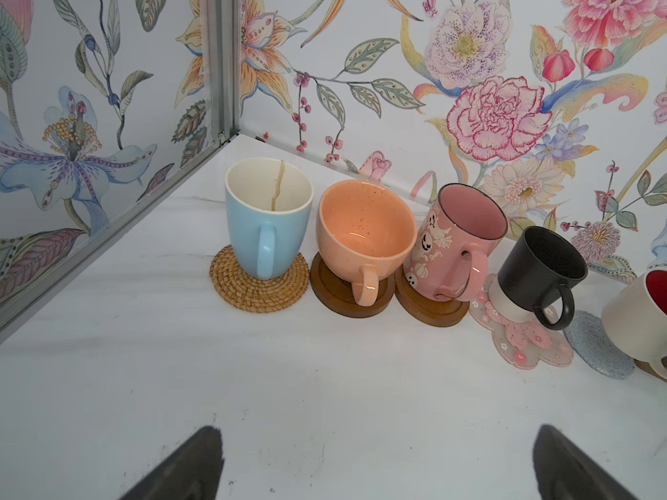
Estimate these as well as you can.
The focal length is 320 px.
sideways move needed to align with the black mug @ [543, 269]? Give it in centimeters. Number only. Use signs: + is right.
20.1
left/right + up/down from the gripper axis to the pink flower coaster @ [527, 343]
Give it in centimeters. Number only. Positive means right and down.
[20.7, 19.8]
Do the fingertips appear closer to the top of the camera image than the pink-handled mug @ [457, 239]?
No
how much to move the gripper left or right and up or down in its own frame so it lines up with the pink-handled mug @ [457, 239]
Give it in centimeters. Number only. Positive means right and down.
[8.9, 4.6]
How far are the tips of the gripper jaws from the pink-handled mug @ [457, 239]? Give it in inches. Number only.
10.8
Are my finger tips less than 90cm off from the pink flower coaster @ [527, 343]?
Yes
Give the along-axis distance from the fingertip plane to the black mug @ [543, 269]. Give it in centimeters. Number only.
27.4
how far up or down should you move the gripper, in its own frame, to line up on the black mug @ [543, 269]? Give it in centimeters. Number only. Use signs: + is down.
9.0
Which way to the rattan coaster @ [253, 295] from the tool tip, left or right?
left
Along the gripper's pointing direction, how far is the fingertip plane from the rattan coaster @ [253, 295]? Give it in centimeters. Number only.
23.7
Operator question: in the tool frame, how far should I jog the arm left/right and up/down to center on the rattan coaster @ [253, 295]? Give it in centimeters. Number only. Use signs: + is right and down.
[-13.0, 9.8]
